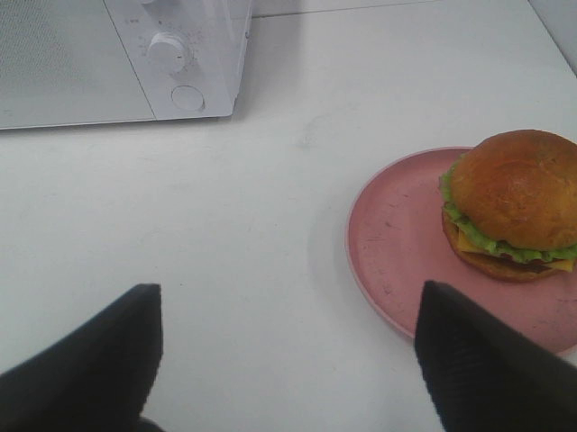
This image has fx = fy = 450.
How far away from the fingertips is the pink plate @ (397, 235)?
30.3 centimetres.
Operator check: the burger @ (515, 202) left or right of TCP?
Right.
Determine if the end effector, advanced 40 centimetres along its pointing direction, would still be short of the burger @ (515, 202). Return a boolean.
False
